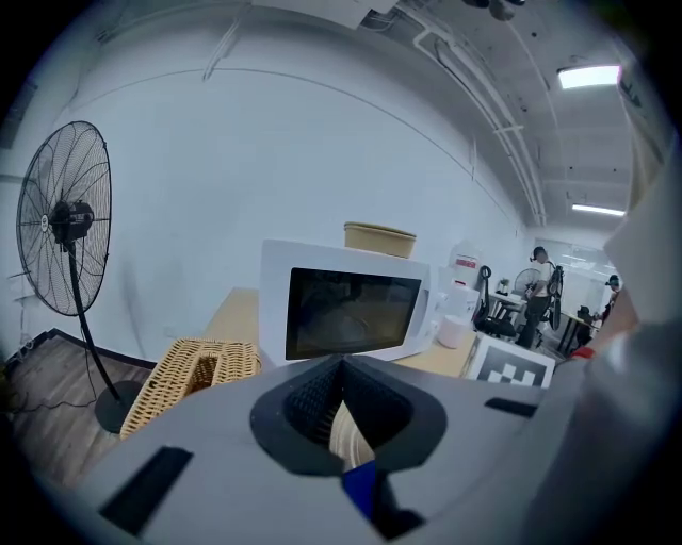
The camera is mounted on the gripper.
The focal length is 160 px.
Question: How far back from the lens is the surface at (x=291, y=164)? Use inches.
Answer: Roughly 33.1 inches.

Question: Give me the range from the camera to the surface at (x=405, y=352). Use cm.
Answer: Roughly 37.1 centimeters.

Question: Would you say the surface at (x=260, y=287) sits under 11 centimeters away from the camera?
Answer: Nope.

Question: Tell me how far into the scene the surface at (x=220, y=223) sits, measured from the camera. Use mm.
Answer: Roughly 760 millimeters.

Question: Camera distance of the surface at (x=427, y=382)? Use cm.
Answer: Roughly 6.4 centimeters.

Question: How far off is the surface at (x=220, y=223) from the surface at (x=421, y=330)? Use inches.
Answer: Roughly 41.4 inches.

